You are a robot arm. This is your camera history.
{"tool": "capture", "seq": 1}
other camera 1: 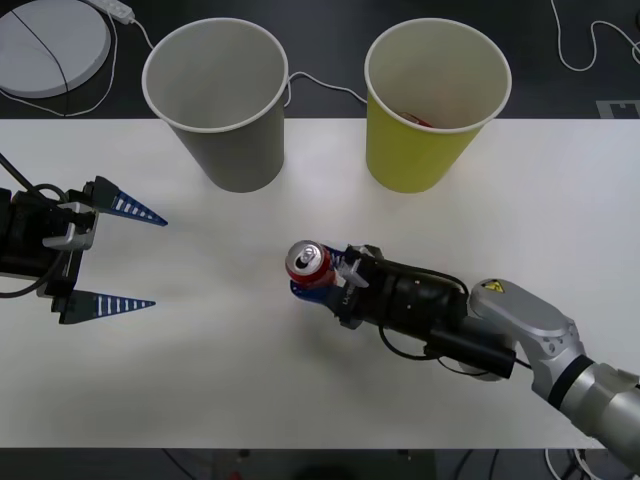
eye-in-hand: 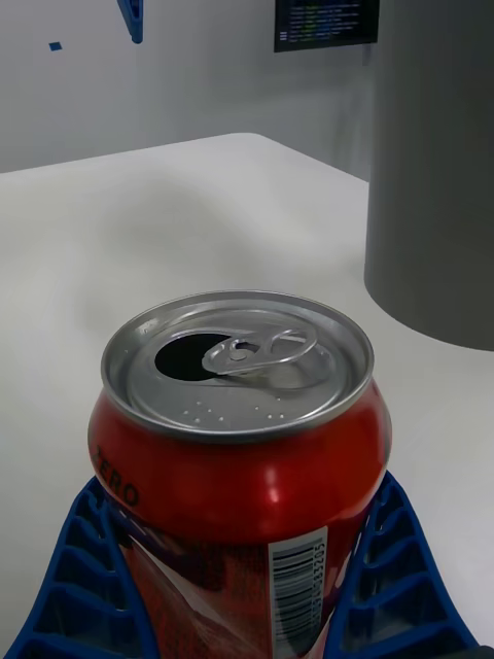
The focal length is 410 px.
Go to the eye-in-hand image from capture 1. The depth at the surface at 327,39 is 40.8 inches.
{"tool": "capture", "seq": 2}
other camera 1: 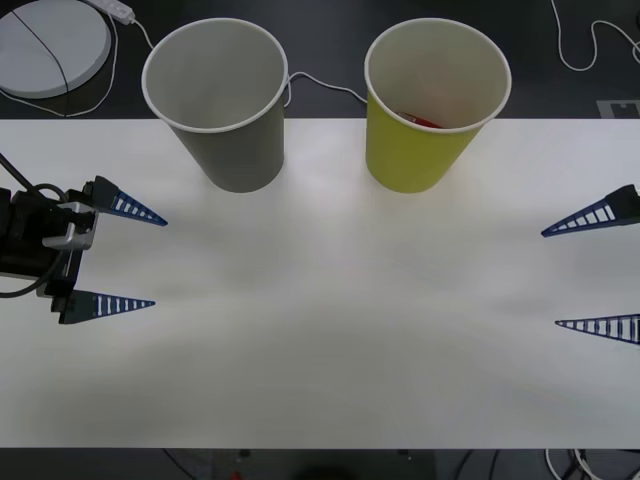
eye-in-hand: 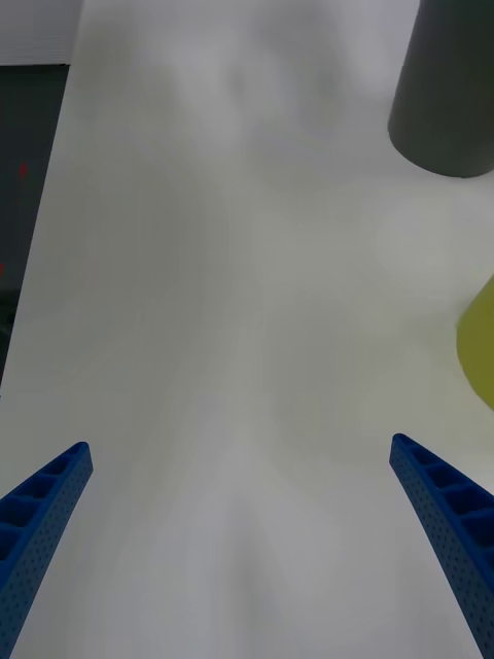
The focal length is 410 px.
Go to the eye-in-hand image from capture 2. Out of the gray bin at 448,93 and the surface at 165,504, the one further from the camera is the gray bin at 448,93.
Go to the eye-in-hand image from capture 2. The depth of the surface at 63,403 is 14.0 inches.
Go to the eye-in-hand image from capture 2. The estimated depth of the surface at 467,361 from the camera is 15.4 inches.
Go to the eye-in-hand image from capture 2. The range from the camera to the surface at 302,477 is 13.7 inches.
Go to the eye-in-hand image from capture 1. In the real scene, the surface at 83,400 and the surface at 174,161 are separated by 21.0 inches, point to point.
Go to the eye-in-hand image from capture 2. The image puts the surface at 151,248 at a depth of 17.2 inches.
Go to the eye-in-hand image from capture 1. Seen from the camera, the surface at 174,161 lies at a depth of 26.5 inches.
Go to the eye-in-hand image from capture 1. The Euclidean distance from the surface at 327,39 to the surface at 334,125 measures 9.9 inches.
